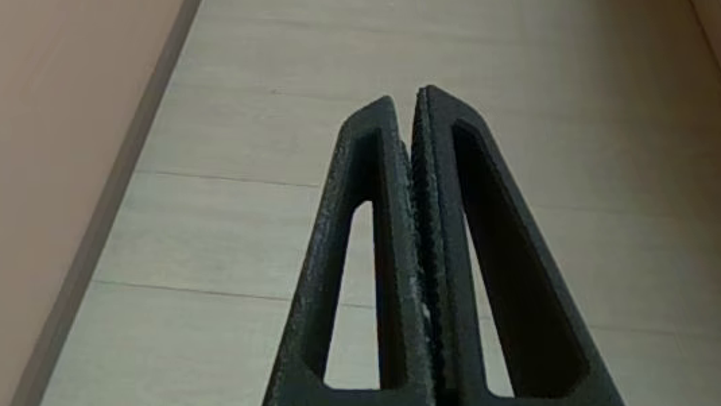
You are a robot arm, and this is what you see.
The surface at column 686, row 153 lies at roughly 1.23 metres from the camera.
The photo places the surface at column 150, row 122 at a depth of 1.20 metres.
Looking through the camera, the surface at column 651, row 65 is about 1.39 metres away.
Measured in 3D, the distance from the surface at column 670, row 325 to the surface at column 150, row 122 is 0.72 metres.
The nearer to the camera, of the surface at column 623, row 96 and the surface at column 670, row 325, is the surface at column 670, row 325.
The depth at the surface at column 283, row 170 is 1.16 metres.
